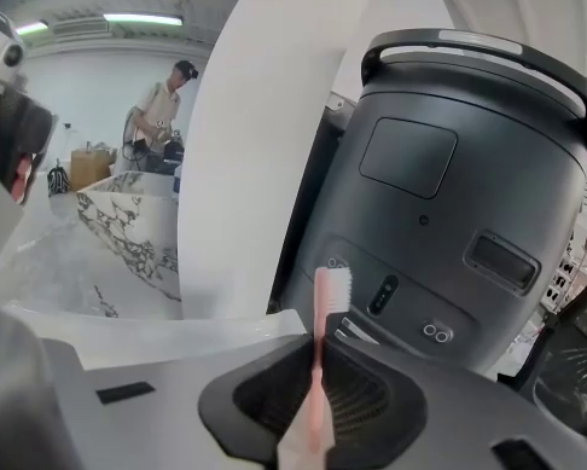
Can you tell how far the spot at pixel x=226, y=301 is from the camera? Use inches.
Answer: 18.3 in
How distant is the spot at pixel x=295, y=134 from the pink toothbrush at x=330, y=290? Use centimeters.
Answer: 34.1 cm
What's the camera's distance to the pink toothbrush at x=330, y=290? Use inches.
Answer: 4.0 in
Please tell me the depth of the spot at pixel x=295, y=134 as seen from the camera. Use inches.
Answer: 13.7 in
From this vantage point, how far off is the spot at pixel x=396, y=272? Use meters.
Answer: 0.282 m
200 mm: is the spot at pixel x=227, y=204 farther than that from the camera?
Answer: yep
